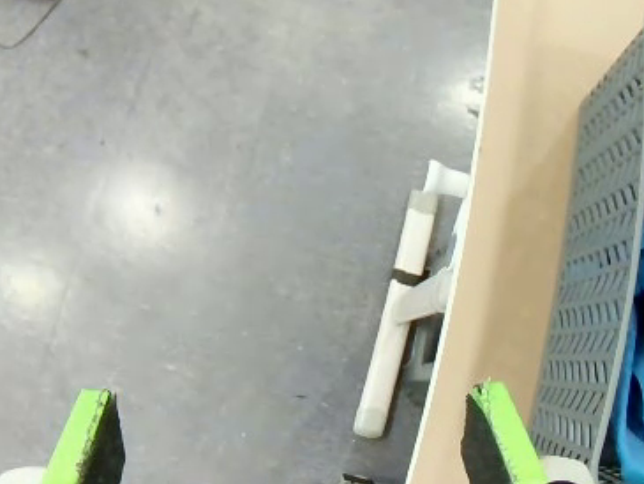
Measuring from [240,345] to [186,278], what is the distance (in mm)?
177

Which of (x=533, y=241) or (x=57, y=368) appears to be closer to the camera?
(x=533, y=241)

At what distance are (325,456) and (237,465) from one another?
17.9cm

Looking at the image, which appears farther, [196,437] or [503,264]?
[196,437]

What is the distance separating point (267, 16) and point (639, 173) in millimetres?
1193

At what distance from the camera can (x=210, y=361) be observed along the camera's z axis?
4.172 ft

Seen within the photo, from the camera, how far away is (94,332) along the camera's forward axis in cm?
126.9

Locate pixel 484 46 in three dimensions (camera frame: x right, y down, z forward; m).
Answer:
(0.379, -0.442, 1.399)

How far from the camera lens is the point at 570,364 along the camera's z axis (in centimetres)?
37.5

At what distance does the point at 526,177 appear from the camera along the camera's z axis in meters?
0.452

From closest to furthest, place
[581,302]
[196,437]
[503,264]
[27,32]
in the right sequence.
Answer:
[581,302] < [503,264] < [196,437] < [27,32]

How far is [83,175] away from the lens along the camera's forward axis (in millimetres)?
1313

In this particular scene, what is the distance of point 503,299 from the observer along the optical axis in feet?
1.438

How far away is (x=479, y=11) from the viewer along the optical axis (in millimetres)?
1414

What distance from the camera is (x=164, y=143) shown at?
133.0 centimetres

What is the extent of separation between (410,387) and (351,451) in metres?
0.174

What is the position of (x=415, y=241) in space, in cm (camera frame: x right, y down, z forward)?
(18.4, -0.1, 125.1)

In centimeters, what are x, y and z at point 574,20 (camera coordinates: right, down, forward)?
(21.0, -17.7, 47.7)

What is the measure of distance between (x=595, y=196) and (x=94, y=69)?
1.233 metres

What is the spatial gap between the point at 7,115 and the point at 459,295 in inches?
49.13

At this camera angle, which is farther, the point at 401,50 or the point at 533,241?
the point at 401,50

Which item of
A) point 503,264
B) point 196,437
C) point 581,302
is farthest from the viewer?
point 196,437

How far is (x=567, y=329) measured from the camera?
15.62 inches
